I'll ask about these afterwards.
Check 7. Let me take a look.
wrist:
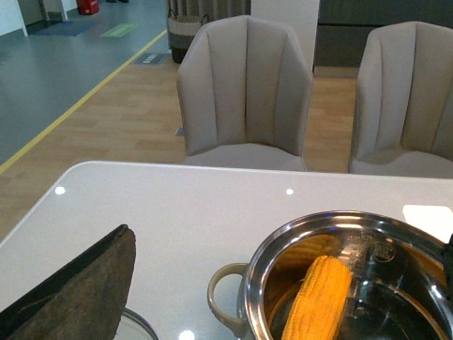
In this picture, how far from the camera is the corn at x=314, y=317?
about 37.4 cm
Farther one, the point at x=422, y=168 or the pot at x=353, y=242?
the point at x=422, y=168
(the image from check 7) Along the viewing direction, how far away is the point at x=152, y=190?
about 74.9 cm
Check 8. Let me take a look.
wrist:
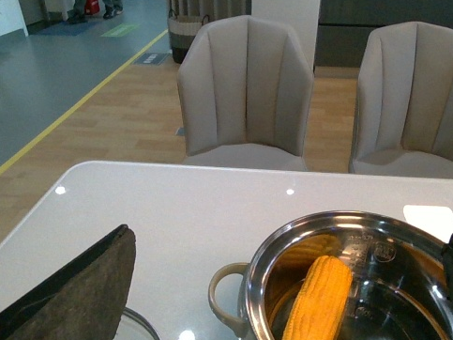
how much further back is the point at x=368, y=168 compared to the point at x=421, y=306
about 93.8 cm
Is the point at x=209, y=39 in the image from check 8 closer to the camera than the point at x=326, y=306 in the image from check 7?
no
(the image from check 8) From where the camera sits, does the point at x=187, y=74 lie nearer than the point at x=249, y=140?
yes
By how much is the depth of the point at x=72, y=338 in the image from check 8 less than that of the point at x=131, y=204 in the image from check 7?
63.8 cm
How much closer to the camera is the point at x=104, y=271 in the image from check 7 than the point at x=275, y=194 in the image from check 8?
63.6 cm
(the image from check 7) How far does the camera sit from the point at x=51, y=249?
about 61.6 cm
